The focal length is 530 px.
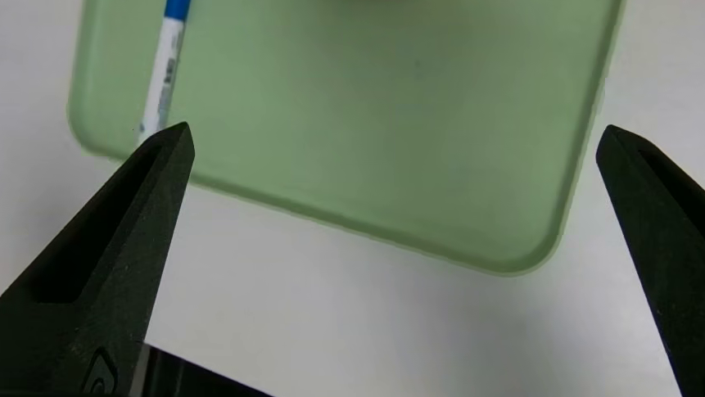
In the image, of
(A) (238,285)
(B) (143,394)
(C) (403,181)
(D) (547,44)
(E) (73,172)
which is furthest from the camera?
(B) (143,394)

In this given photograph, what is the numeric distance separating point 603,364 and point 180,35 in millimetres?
363

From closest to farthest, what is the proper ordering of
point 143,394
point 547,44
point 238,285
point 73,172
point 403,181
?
point 547,44
point 403,181
point 238,285
point 73,172
point 143,394

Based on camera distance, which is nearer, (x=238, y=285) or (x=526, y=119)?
(x=526, y=119)

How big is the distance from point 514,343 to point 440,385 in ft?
0.19

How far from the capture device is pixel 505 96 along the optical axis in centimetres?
33.0

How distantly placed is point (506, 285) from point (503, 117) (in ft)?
0.35

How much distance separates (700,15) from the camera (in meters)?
0.29

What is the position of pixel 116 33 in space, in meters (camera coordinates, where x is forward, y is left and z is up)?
(0.411, 0.187, 0.131)

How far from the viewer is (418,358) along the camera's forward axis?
1.208 feet

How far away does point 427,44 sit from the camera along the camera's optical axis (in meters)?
0.34

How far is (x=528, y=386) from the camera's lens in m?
0.35

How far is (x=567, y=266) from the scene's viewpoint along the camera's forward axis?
332 mm

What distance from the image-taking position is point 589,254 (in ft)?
1.07

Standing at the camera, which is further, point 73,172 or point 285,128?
point 73,172

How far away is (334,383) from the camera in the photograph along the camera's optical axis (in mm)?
389

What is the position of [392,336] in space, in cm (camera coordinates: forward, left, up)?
(37.2, -2.7, -9.5)

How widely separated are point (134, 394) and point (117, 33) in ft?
1.21

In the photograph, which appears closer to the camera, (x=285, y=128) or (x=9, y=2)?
(x=285, y=128)

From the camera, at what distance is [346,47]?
35.7cm

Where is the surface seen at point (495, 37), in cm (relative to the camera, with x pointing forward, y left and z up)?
(32.7, -9.0, 10.1)

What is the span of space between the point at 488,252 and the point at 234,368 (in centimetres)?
21.4

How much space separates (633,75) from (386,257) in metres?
0.19
